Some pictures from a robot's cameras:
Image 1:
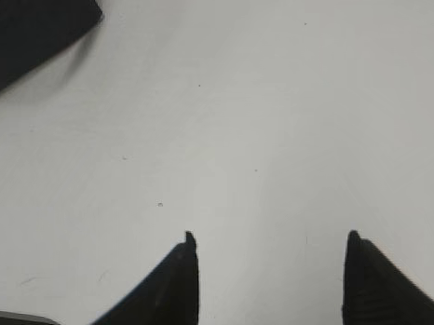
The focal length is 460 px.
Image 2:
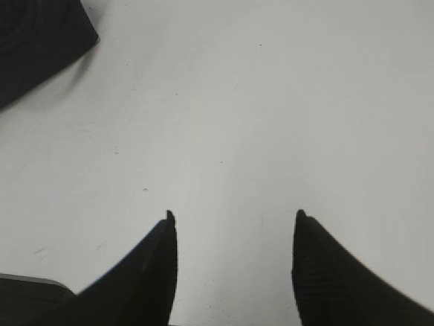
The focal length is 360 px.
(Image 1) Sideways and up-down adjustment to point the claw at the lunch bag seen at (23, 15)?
left: 21.0 cm; up: 3.4 cm
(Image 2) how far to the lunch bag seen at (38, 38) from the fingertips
approximately 39.4 cm
